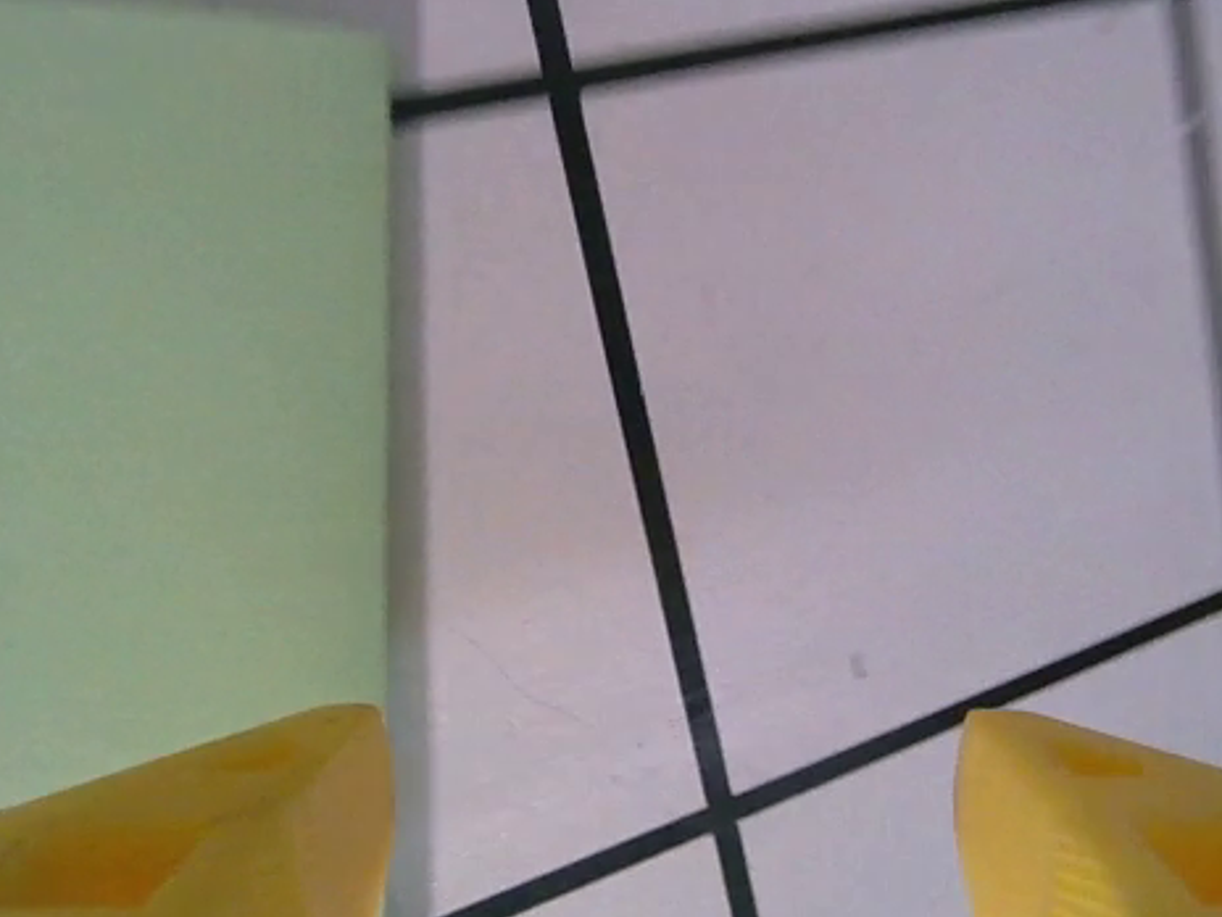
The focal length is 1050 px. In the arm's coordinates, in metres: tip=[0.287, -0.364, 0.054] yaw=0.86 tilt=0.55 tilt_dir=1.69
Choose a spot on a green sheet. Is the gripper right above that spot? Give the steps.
Green sheet: at (106, 241)
Spot straight below the gripper: (539, 629)
Error right in the image ~ -0.048 m
Error up in the image ~ 0.048 m
Image right, in the arm's axes = (cos(yaw), sin(yaw)) = (cos(0.86), sin(0.86)) = (0.652, 0.758)
Image up, in the arm's axes = (-sin(yaw), cos(yaw)) = (-0.758, 0.652)
Move = error right * image right + error up * image up = -0.048 * (0.652, 0.758) + 0.048 * (-0.758, 0.652) = (-0.068, -0.005) m
New position = tip + move = (0.287, -0.364) + (-0.068, -0.005) = (0.219, -0.369) m
Distance to move = sqrt((-0.068)**2 + (-0.005)**2) = 0.068 m
Lined up (within 0.02 m)? 0.068 >= 0.02, so no
